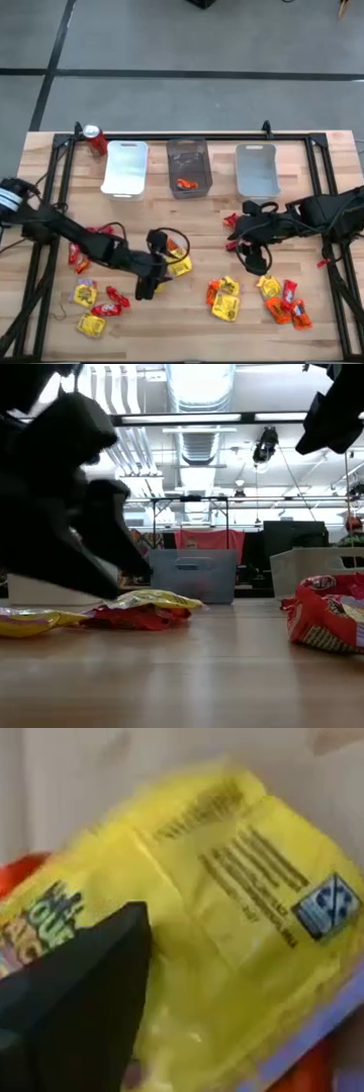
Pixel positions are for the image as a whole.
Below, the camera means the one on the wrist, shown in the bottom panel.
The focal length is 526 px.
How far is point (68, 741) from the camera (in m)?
0.170
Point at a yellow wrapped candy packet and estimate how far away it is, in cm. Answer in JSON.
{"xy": [212, 910], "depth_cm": 10.6}
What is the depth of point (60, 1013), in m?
0.065
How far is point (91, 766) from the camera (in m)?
0.163
